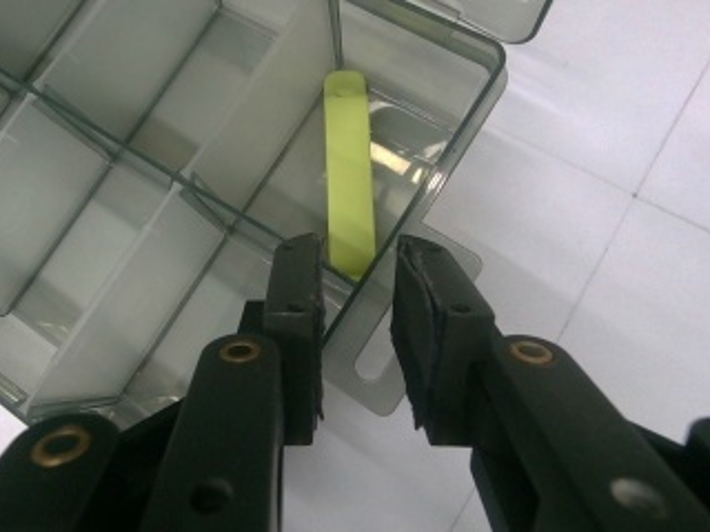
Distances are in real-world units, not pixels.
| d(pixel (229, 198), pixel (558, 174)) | 10 centimetres |
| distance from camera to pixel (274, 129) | 14 centimetres |
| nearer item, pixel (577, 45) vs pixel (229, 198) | pixel (229, 198) |
